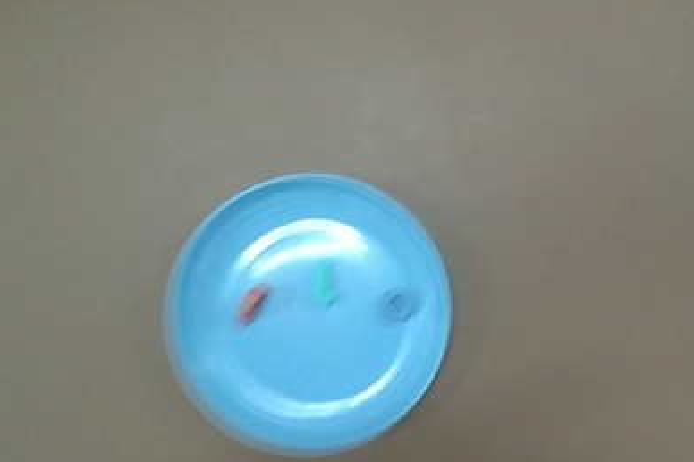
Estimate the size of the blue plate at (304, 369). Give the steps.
Actual size ≈ 20.2 cm
Opposite edges: (165, 315), (449, 315)
Size in pixels = 449 - 165 = 284 px
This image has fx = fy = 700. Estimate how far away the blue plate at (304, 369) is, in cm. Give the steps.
Distance = focal length × actual size / size in pixels = 700 × 20.2 / 284 = 49.8 cm
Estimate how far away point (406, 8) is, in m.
0.516
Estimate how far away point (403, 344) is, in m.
0.521
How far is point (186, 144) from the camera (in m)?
0.506
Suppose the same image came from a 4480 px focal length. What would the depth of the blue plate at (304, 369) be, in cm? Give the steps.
Distance = focal length × actual size / size in pixels = 4480 × 20.2 / 284 = 318.6 cm
